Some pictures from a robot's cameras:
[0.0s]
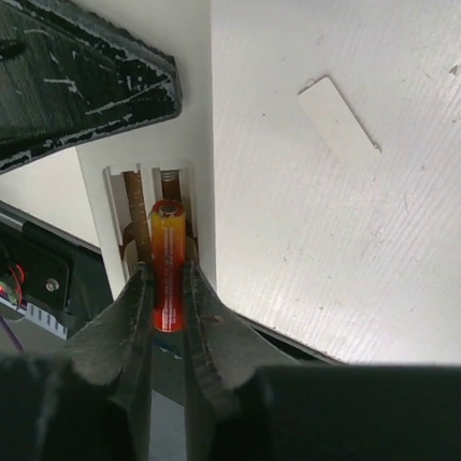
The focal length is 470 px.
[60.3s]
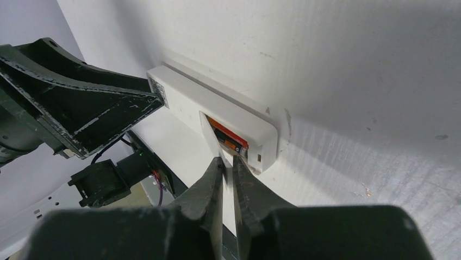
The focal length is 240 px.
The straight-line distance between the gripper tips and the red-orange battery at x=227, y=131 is 0.022m.
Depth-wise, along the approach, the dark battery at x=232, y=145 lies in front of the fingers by 0.017m.
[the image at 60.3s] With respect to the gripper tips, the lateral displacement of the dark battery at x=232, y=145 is 0.003m right.
